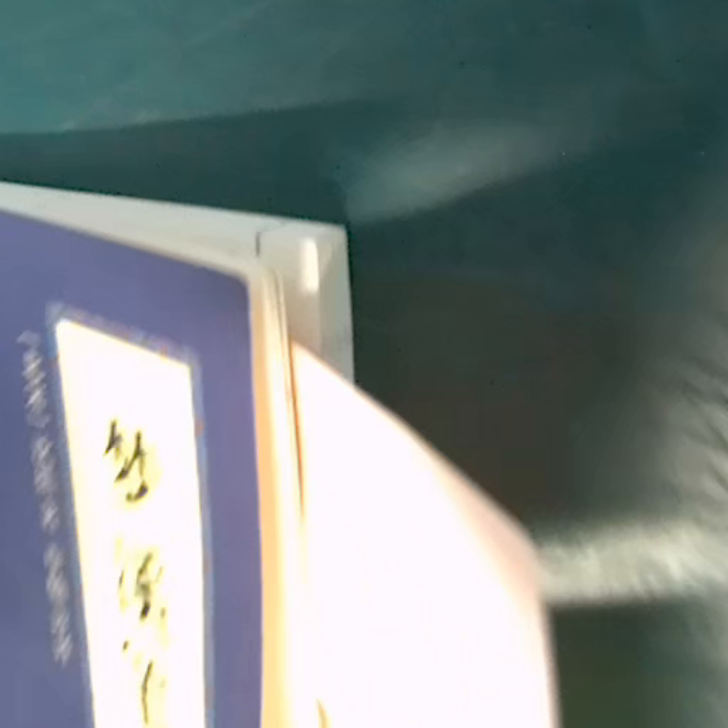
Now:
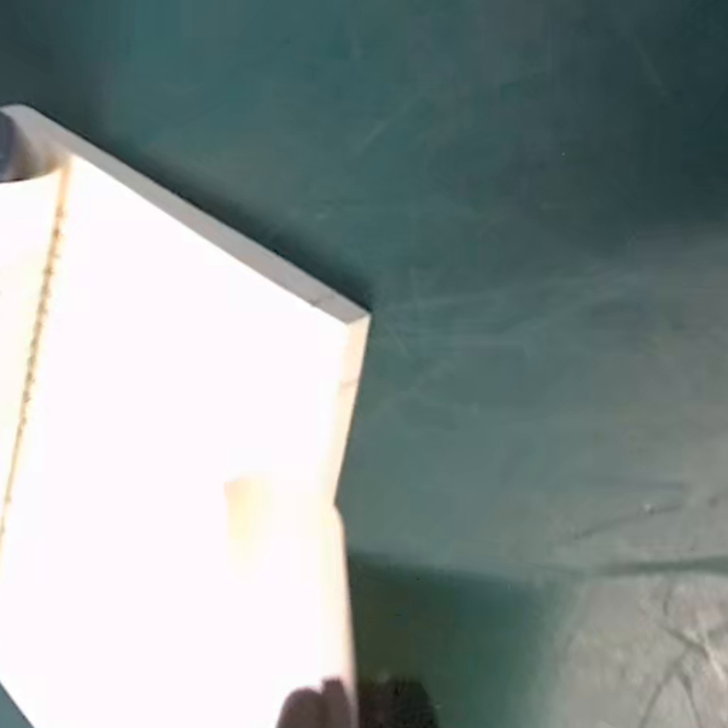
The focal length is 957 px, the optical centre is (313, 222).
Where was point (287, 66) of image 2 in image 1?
out of view
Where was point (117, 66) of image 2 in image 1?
out of view
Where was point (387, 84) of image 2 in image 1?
out of view
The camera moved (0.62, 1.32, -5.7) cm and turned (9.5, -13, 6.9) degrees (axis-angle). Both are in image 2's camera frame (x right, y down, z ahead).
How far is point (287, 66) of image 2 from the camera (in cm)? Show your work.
Same point in image 1: out of view, so can't triangulate
Estimated depth ≈ 21.1 cm
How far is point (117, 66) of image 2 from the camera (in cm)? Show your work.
Same point in image 1: out of view, so can't triangulate
Estimated depth ≈ 24.8 cm
